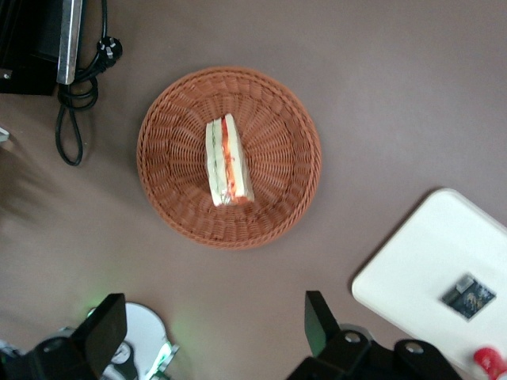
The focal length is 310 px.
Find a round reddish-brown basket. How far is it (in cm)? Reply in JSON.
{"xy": [285, 134], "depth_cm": 51.8}
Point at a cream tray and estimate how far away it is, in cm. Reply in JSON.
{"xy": [412, 270], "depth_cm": 58.0}
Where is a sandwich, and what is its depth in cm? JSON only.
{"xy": [228, 161], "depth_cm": 45.7}
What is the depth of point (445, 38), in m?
0.477
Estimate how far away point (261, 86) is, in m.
0.473
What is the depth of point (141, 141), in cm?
49.2
